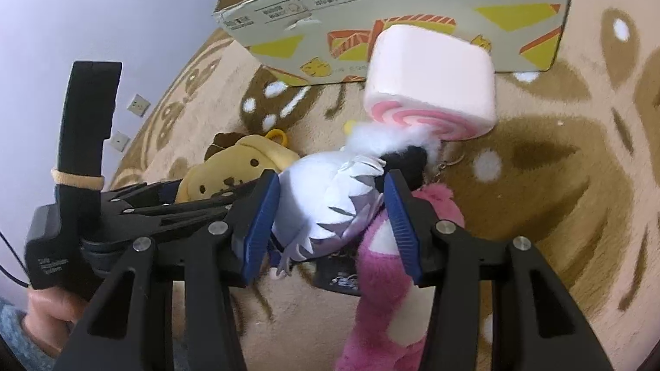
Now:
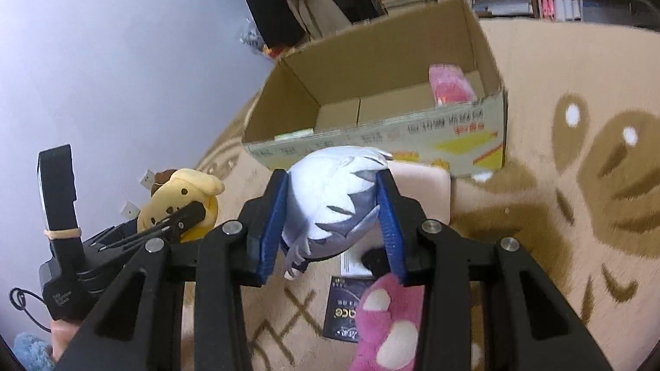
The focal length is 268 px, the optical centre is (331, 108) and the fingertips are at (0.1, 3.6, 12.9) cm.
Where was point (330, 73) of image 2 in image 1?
out of view
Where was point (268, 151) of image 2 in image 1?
[247, 19]
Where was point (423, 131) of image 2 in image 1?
out of view
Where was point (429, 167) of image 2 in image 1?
[468, 43]
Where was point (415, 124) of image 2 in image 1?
out of view
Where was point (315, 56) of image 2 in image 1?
out of view
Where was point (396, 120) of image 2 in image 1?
out of view
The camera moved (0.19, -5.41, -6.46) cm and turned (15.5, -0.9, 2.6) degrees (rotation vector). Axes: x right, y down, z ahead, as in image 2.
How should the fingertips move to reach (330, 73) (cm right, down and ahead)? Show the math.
In image 1: out of view, so can't triangulate
Estimated depth ~ 35.6 cm
Right of the camera = (x - centre x) * depth / focal length = (330 - 331) * 35.6 / 268 = -0.1 cm
Down from the camera = (y - centre y) * depth / focal length = (73 - 108) * 35.6 / 268 = -4.6 cm
Offset = (right, down, depth) - fingertips = (-0.1, -4.6, 35.6) - (0.1, 3.6, 12.9) = (-0.2, -8.2, 22.7) cm
Between the fingers? no
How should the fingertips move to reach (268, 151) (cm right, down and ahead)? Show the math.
In image 1: (247, 19)
Lens distortion: too large to triangulate
Estimated depth ~ 25.2 cm
Right of the camera ~ -6.1 cm
Down from the camera ~ 4.2 cm
Offset = (right, down, depth) - fingertips = (-6.1, 4.2, 25.2) - (0.1, 3.6, 12.9) = (-6.2, 0.6, 12.3) cm
Between the fingers? no
